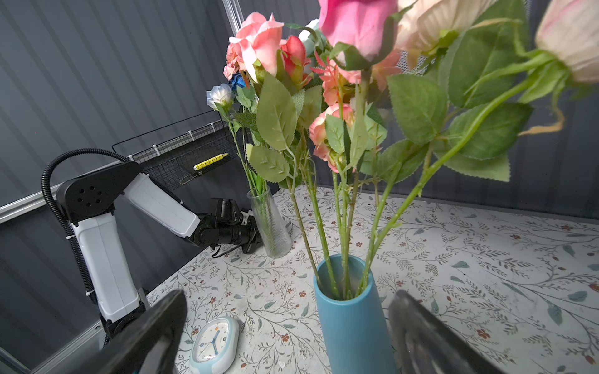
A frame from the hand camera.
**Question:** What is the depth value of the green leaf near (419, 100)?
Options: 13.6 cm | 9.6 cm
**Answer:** 13.6 cm

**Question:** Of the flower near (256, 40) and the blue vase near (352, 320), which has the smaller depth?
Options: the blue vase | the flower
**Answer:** the flower

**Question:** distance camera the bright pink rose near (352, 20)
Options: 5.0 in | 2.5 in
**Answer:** 5.0 in

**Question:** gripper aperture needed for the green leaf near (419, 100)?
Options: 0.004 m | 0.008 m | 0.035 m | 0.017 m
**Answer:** 0.035 m

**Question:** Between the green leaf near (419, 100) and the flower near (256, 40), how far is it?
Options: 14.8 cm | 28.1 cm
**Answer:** 14.8 cm

